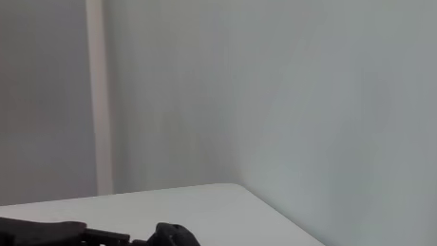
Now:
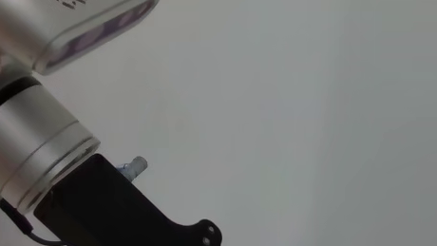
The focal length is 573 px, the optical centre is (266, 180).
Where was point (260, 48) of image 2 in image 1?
out of view
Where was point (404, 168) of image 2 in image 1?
out of view
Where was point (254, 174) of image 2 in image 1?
[388, 50]
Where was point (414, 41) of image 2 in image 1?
out of view
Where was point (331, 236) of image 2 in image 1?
out of view
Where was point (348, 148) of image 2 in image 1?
out of view
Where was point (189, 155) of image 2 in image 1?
[314, 25]
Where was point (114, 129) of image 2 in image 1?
out of view
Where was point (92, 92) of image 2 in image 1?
out of view
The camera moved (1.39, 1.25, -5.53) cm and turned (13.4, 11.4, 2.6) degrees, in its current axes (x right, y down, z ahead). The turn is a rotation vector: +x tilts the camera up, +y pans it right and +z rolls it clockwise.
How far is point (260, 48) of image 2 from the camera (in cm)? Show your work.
In image 1: out of view, so can't triangulate
Estimated depth ≈ 59.4 cm
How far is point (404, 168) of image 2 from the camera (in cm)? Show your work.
In image 1: out of view, so can't triangulate
Estimated depth ≈ 48.1 cm
